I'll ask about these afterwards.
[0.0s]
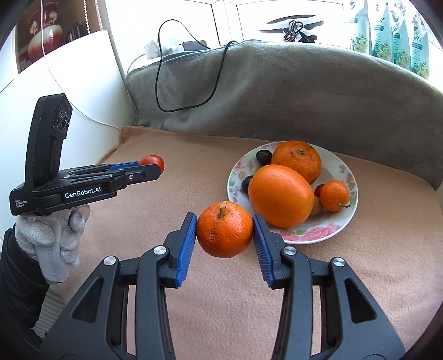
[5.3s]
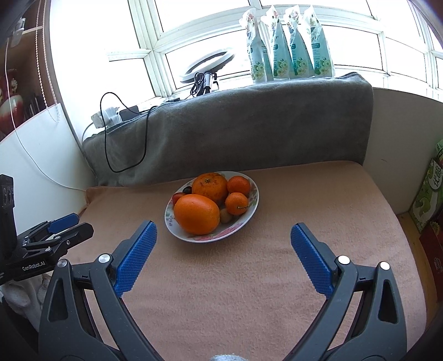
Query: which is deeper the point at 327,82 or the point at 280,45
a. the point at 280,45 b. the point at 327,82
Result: a
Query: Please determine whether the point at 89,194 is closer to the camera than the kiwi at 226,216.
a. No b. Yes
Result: a
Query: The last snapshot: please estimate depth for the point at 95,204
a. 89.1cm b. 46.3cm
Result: b
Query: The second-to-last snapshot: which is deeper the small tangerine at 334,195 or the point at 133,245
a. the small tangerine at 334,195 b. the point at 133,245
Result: b
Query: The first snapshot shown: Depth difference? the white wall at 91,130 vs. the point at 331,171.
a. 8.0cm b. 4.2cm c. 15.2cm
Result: c
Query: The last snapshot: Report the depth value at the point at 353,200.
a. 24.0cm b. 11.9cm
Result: a
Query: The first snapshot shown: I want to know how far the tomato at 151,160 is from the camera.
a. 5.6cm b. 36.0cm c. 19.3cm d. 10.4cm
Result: c
